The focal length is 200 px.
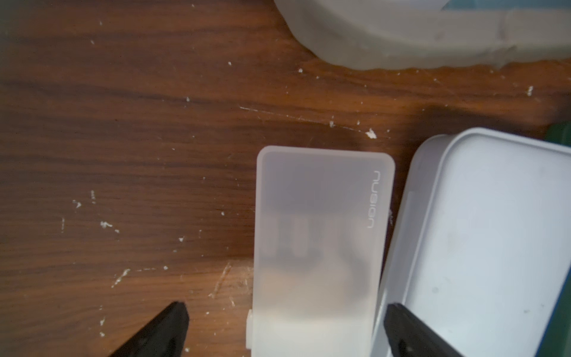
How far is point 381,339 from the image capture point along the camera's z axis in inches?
4.45

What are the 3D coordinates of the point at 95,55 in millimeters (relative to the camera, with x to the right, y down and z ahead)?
(-102, -67, 107)

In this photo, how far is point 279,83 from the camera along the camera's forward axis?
0.374 feet

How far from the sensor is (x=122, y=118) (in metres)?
0.112

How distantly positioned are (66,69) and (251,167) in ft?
0.358

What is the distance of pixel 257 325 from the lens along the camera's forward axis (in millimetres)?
107

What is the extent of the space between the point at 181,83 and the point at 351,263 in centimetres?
13.0

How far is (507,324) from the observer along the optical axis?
4.27 inches

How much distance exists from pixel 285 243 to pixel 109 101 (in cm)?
12.1

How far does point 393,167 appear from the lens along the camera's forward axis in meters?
0.099

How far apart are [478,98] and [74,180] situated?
242 millimetres

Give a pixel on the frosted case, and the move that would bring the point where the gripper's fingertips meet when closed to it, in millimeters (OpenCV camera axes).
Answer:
(321, 235), offset (18, -28, 7)

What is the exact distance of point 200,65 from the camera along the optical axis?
0.111m

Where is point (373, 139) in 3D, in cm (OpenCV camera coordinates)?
(5.3, -2.8, 12.1)

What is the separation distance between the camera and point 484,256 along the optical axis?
0.102 m
